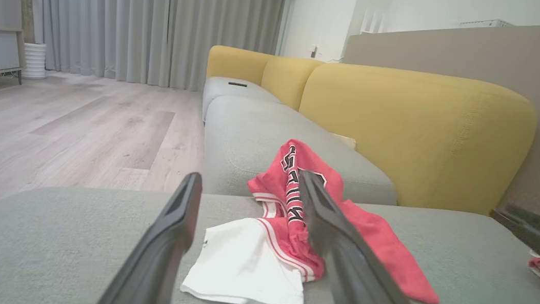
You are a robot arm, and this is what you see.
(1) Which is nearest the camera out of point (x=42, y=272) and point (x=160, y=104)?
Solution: It looks like point (x=42, y=272) is nearer.
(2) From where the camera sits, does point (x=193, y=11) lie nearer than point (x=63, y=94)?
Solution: no
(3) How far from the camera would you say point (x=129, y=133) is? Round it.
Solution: Somewhere near 1.6 m.
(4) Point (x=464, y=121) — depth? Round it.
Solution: The depth is 0.7 m.
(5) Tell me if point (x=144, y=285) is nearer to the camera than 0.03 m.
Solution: no
